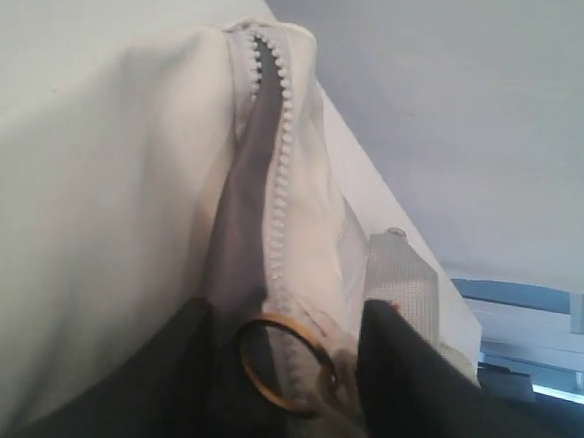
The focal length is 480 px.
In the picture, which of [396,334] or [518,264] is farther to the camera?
[518,264]

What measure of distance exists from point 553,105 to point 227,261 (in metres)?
0.266

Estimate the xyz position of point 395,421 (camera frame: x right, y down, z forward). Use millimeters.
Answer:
(19, 38, 93)

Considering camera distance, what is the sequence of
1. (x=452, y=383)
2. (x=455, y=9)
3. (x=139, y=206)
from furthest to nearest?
(x=455, y=9), (x=139, y=206), (x=452, y=383)

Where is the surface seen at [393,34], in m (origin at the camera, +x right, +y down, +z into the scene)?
(0.061, -0.112, 0.290)

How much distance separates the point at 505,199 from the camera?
0.426 m

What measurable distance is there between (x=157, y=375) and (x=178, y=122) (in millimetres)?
88

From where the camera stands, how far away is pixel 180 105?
5.78 inches

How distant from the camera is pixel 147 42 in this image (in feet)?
0.468

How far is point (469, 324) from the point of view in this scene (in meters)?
0.642

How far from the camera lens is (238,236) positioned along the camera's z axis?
13.9 cm

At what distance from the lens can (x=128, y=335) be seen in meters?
0.136

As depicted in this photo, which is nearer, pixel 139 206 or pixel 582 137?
pixel 139 206

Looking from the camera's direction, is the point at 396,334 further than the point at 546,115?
No

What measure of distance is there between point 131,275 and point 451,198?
1.208 ft

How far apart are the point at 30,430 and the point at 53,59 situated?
0.101 m

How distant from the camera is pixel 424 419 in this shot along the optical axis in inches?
3.00

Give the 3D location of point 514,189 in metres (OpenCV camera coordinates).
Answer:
(0.186, -0.025, 0.407)

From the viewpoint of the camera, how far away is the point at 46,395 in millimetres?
116

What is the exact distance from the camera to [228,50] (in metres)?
0.152

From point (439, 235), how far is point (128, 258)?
0.446 meters

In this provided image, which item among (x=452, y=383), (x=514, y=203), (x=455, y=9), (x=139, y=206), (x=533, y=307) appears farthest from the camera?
(x=533, y=307)

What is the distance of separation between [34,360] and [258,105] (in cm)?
9.3
